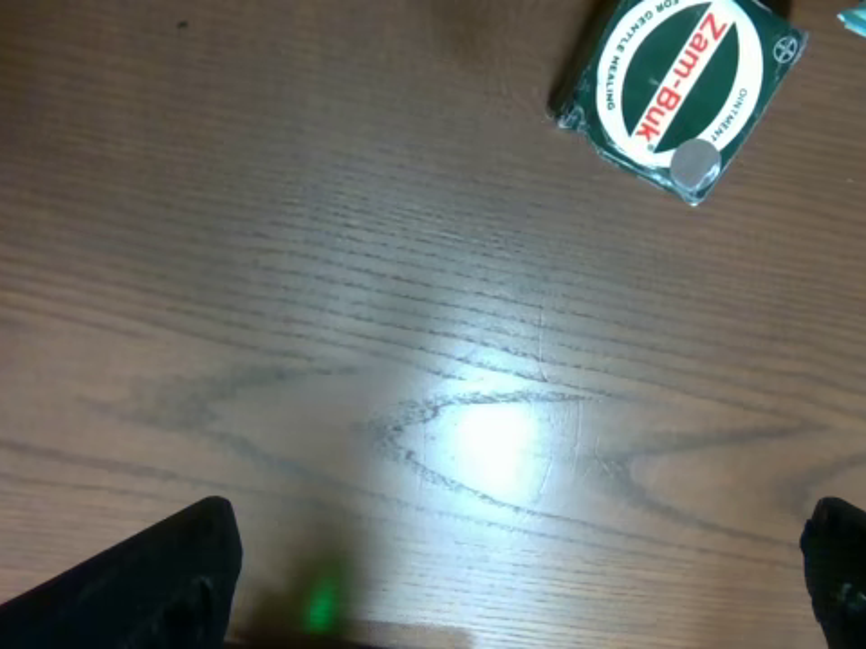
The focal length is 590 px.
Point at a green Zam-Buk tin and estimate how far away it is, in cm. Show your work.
Pixel: (690, 62)
Opposite edges: (603, 30), (752, 125)
Apparent size = √((752 − 603)² + (125 − 30)²) = 177 px
Real size ≈ 5.9 cm
Depth = focal length × real size / apparent size = 590 × 5.9 / 177 = 19.7 cm
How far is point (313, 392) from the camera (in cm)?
26.6
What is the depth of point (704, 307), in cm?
25.4
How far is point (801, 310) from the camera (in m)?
0.26
